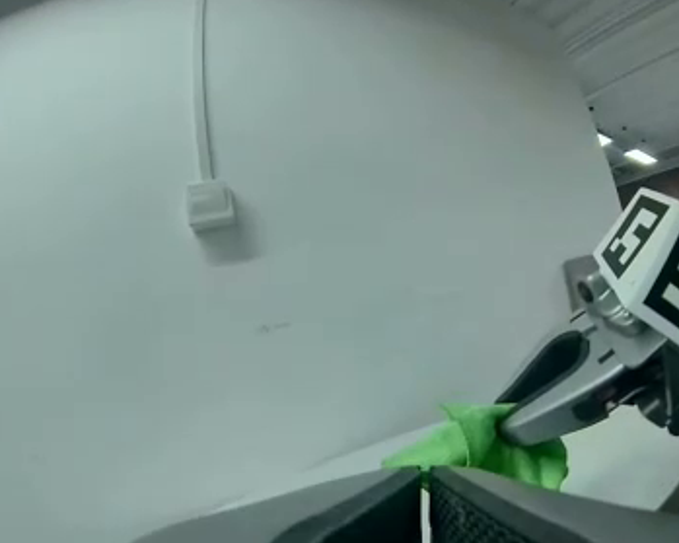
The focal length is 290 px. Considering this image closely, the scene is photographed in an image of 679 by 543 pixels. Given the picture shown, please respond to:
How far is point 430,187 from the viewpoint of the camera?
79.5 centimetres

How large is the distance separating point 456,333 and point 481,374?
6.02 inches

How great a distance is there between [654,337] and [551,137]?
55.77 inches

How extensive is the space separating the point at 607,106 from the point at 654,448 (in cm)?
393.3

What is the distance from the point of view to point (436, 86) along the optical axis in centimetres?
88.9

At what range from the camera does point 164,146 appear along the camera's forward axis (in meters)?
0.62

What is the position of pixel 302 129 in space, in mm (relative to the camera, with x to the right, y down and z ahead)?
(-99, -346, 717)

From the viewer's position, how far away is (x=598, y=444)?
29.1 cm

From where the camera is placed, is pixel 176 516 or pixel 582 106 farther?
pixel 582 106

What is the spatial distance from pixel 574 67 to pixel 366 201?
2554 mm

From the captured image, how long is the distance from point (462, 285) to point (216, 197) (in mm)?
631

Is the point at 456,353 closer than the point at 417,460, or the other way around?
the point at 417,460

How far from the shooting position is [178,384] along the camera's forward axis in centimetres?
53.7

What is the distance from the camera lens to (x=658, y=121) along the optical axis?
7.528ft

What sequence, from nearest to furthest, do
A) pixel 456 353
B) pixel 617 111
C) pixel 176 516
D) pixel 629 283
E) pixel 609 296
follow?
pixel 629 283 → pixel 609 296 → pixel 176 516 → pixel 456 353 → pixel 617 111

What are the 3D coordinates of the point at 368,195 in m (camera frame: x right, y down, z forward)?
(0.068, -0.190, 0.733)

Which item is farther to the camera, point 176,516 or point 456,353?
point 456,353

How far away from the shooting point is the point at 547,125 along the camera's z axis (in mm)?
1086

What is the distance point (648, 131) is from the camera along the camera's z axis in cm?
255.0

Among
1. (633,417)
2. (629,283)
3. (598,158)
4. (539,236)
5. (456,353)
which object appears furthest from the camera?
(598,158)

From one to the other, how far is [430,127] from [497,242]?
0.41 m

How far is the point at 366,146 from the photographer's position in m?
0.76

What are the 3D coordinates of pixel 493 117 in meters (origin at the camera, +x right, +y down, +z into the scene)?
(0.534, -0.598, 0.951)
